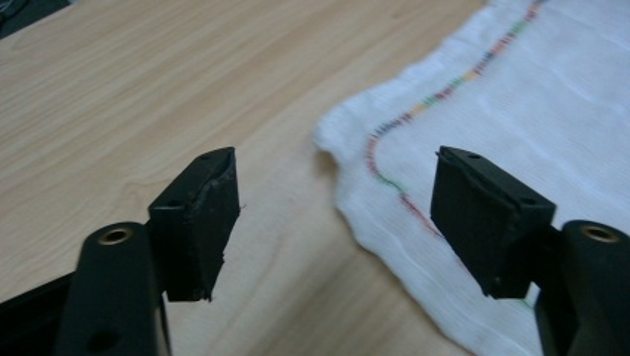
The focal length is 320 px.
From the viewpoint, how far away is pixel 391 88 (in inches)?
7.46

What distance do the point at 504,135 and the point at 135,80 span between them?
219 millimetres

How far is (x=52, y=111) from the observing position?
0.193 m

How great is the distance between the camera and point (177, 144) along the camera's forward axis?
0.178 metres

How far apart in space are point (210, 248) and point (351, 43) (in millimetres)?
172

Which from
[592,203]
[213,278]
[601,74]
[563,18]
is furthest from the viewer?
[563,18]

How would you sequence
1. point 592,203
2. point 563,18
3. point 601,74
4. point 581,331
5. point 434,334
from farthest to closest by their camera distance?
point 563,18 > point 601,74 > point 592,203 > point 434,334 > point 581,331

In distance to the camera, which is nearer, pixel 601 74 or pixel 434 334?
pixel 434 334

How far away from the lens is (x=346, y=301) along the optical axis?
0.451 feet

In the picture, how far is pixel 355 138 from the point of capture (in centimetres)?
17.5

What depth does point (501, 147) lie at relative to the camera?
0.169 metres

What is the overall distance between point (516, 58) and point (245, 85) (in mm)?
167

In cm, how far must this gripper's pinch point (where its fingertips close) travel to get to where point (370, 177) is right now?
5.5

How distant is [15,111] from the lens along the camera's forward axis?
19.4 centimetres

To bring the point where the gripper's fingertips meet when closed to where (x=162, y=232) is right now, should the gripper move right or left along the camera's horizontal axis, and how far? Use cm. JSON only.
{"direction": "left", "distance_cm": 4.4}

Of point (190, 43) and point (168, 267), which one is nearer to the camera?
point (168, 267)

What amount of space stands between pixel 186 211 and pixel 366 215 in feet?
0.325

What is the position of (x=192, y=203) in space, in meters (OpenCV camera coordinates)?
(-0.028, 0.006, 0.074)

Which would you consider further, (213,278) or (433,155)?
(433,155)

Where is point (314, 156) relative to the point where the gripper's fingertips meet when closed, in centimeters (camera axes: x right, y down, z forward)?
(-1.0, -1.3, 5.9)

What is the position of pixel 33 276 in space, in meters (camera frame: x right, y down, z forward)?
(-0.130, 0.046, 0.148)

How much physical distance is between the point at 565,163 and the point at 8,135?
0.307 metres

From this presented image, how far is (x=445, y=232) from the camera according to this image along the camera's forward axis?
10.1 centimetres

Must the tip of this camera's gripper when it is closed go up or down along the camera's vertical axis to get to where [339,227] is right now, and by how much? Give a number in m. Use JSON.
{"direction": "down", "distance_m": 0.021}

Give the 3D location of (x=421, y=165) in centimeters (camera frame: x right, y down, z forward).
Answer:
(5.4, -0.7, 16.6)

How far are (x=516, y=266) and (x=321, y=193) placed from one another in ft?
0.318

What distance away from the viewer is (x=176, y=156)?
6.87 inches
